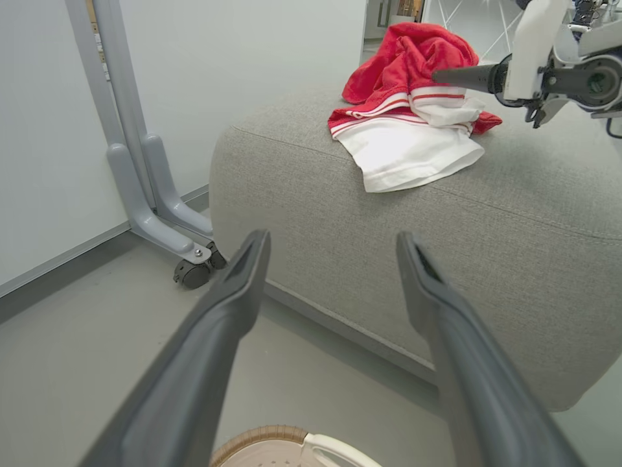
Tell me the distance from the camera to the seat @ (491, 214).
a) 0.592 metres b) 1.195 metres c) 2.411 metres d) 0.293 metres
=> d
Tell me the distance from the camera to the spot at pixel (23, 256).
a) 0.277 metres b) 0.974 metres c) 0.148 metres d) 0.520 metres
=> d
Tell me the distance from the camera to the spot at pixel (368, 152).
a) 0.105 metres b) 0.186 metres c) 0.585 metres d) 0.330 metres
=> d
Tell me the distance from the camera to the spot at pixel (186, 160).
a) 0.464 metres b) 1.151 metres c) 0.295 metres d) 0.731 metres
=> d
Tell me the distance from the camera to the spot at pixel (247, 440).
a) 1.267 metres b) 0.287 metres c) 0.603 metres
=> b
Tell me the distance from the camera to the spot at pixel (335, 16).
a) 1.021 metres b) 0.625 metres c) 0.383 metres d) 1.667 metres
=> a
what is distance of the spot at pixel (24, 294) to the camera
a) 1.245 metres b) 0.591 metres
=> b
